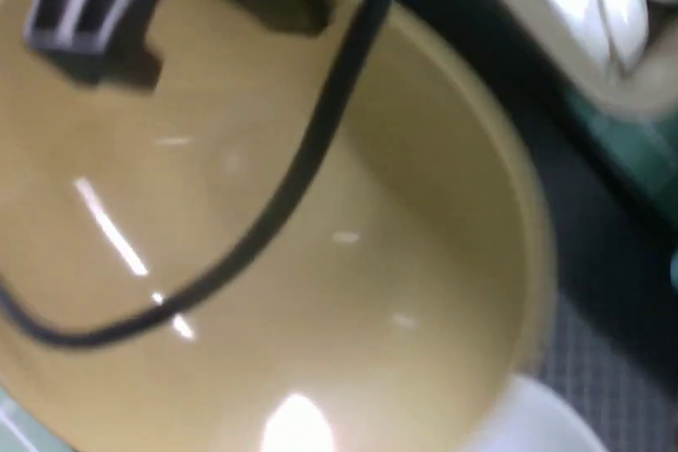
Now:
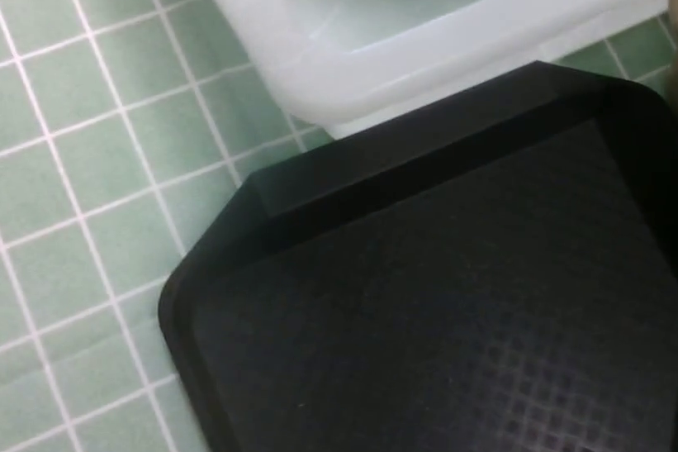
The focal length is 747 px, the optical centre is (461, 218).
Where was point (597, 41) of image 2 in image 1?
out of view
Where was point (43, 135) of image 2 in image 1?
out of view
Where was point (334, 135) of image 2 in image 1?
hidden
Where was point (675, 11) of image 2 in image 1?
out of view
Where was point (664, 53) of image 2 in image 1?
out of view
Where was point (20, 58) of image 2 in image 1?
out of view
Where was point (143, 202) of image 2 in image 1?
out of view
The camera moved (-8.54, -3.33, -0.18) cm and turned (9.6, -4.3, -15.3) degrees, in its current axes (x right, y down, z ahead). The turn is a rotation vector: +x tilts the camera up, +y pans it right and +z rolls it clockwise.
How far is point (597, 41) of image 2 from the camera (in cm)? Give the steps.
In image 1: out of view, so can't triangulate
Depth ≈ 45.7 cm
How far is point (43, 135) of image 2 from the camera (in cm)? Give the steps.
In image 1: out of view, so can't triangulate
Depth ≈ 39.3 cm
